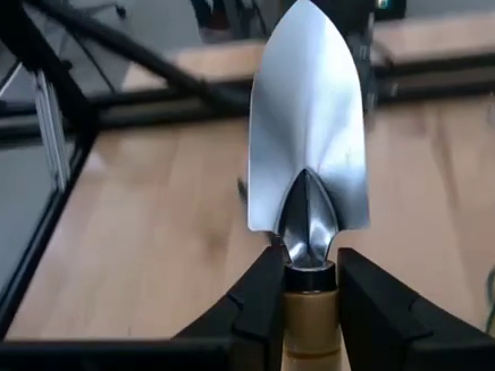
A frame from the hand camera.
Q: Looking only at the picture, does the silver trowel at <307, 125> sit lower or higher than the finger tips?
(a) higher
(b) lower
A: (a)
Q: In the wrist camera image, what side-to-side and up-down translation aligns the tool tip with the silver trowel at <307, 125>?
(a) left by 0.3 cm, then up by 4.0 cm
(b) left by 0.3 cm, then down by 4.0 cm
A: (a)
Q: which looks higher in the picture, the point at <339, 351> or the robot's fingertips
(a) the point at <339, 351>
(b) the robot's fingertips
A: (b)
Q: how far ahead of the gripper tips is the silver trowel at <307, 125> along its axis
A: 0.9 cm
